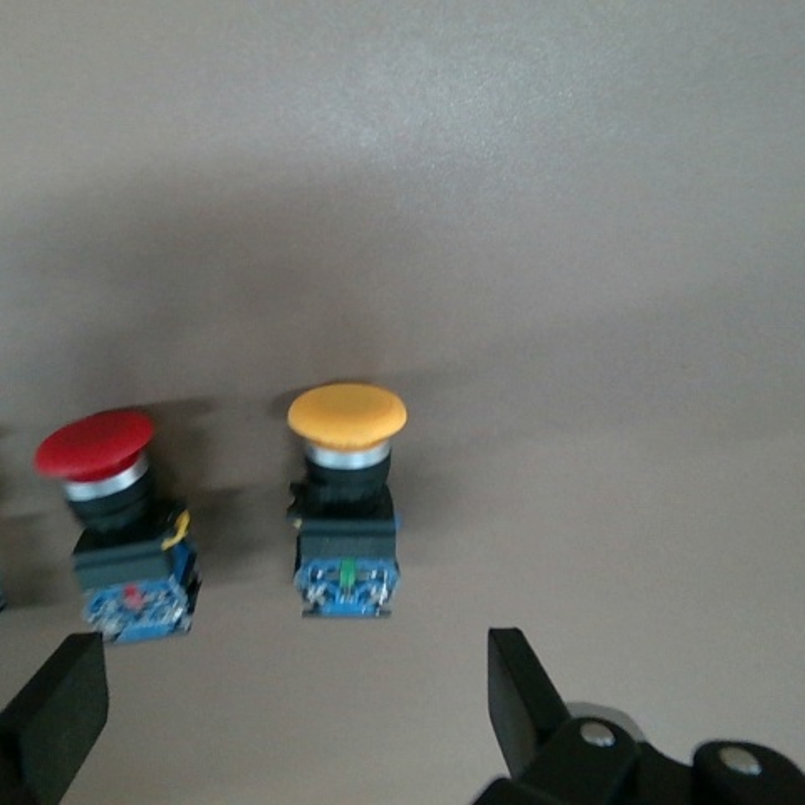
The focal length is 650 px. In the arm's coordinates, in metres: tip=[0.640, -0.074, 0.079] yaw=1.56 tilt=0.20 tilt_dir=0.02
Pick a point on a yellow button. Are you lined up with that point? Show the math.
Yellow button: pixel (347, 418)
Where the gripper would land: (304, 527)
Gap right in the image ~ 0.015 m
Gap up in the image ~ 0.038 m
Image right, in the arm's axes = (cos(yaw), sin(yaw)) = (cos(1.56), sin(1.56)) = (0.011, 1.000)
Image up, in the arm's axes = (-sin(yaw), cos(yaw)) = (-1.000, 0.011)
Move = gap right * image right + gap up * image up = 0.015 * (0.011, 1.000) + 0.038 * (-1.000, 0.011) = (-0.038, 0.015) m
New position = tip + move = (0.640, -0.074) + (-0.038, 0.015) = (0.602, -0.059) m
Length of the move = sqrt((-0.038)**2 + 0.015**2) = 0.041 m
Lined up (within 0.02 m)? 0.041 >= 0.02, so no
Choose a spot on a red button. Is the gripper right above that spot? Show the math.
Red button: pixel (98, 445)
Where the gripper would land: (304, 527)
Gap right in the image ~ -0.067 m
Gap up in the image ~ 0.030 m
Image right, in the arm's axes = (cos(yaw), sin(yaw)) = (cos(1.56), sin(1.56)) = (0.011, 1.000)
Image up, in the arm's axes = (-sin(yaw), cos(yaw)) = (-1.000, 0.011)
Move = gap right * image right + gap up * image up = -0.067 * (0.011, 1.000) + 0.030 * (-1.000, 0.011) = (-0.031, -0.067) m
New position = tip + move = (0.640, -0.074) + (-0.031, -0.067) = (0.609, -0.141) m
Length of the move = sqrt((-0.031)**2 + (-0.067)**2) = 0.074 m
Lined up (within 0.02 m)? 0.074 >= 0.02, so no
